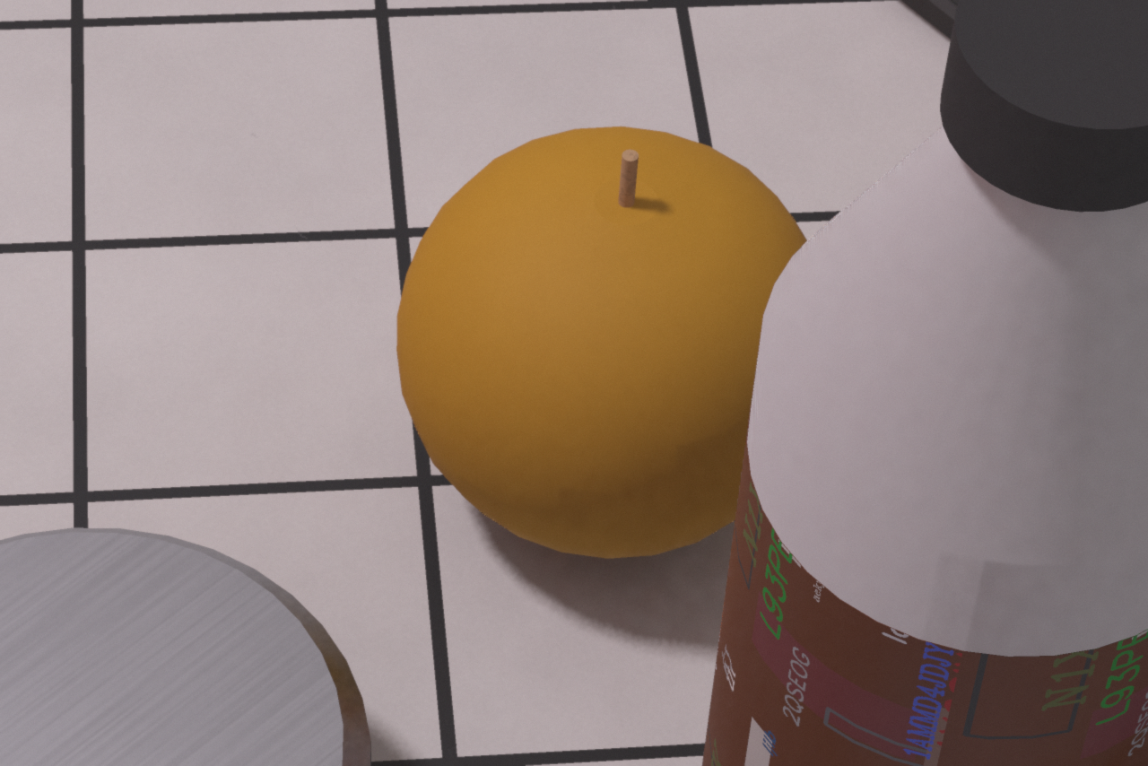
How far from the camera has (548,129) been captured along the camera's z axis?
2.049ft

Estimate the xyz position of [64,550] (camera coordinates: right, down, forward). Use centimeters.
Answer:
(-7.7, 2.5, 51.2)

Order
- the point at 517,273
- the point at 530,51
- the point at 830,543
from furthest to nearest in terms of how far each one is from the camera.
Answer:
the point at 530,51, the point at 517,273, the point at 830,543

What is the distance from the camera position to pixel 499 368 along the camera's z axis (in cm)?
51.9

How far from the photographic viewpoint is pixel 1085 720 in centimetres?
42.9

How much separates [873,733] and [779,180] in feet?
0.664

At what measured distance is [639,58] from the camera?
2.093ft

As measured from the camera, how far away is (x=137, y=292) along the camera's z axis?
1.947 feet

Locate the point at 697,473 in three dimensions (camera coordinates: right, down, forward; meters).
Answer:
(0.019, 0.014, 0.523)

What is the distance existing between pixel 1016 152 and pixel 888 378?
0.120ft

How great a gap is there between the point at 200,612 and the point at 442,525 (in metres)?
0.068

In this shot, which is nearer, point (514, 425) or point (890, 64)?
point (514, 425)

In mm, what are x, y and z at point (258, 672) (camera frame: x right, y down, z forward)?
(-46, 42, 499)

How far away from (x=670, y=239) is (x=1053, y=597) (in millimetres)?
131

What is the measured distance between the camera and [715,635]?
0.551m

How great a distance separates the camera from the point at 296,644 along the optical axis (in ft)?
1.649

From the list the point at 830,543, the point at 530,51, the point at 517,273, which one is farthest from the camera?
the point at 530,51

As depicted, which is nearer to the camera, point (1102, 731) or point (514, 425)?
point (1102, 731)

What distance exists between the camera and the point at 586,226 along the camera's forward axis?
521mm

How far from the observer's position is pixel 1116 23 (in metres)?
0.381

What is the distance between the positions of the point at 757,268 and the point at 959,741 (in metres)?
0.116
